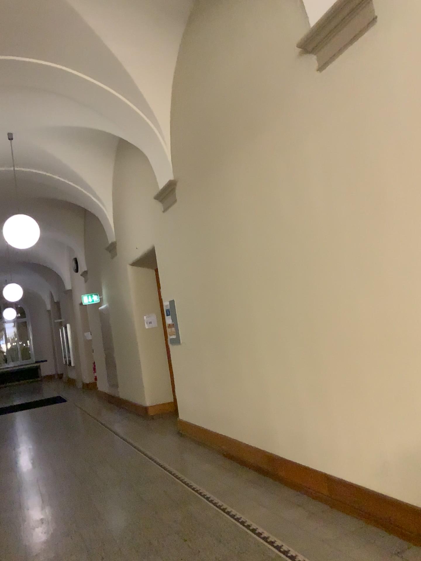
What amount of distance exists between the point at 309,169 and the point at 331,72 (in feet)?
2.11

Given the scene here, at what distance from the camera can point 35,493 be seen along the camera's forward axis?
4602 millimetres

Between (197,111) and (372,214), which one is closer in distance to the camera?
(372,214)

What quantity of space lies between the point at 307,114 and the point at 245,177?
3.20 ft

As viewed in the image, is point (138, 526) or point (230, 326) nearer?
point (138, 526)

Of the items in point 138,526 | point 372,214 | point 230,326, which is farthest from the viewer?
point 230,326

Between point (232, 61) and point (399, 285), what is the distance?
264 cm

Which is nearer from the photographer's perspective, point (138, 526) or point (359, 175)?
point (359, 175)

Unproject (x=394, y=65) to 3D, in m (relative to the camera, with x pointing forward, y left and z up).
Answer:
(2.56, -1.02, 1.15)

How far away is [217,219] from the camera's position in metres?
4.74

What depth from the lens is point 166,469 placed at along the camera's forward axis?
15.7 feet

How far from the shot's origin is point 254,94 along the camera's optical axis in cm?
389

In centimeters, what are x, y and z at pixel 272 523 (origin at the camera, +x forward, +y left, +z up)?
(326, -44, -175)

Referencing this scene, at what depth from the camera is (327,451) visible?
347 cm

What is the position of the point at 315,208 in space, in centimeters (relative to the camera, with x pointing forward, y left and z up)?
(332, -76, 47)

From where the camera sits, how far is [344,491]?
10.7 feet

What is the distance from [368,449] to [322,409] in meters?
0.49

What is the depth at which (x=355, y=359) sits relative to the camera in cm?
310

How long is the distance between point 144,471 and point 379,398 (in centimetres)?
287

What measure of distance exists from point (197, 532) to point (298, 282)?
77.0 inches

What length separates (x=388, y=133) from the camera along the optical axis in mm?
2641

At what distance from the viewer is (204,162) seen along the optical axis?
490 cm

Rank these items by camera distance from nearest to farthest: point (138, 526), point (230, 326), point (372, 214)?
point (372, 214)
point (138, 526)
point (230, 326)
